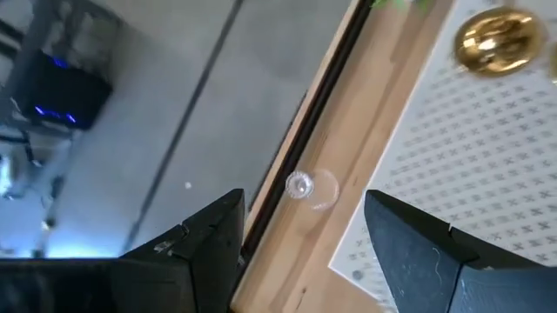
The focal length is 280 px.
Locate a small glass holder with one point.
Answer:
(300, 184)

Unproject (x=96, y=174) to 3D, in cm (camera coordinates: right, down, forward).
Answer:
(-150.6, 12.3, 228.4)

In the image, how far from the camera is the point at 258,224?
0.510m

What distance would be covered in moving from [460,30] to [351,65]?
0.234m

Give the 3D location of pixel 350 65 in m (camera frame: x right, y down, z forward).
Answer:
(0.123, -0.165, 0.495)

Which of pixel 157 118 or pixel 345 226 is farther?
pixel 157 118

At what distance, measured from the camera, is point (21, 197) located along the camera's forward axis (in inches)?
108.91

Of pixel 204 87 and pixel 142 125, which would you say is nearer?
pixel 204 87

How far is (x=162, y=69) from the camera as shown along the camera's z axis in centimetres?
210.2

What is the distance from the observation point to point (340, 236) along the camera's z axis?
453 millimetres

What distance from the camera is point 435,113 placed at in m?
0.276

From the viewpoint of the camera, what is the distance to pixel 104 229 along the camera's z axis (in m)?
2.119

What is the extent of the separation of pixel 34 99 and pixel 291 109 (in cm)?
194.8

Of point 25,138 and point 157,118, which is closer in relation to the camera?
point 157,118

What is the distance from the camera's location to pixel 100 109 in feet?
7.906

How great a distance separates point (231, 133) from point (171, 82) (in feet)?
2.381

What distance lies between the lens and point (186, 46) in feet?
6.618

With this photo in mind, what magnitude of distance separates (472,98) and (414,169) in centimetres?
8.4
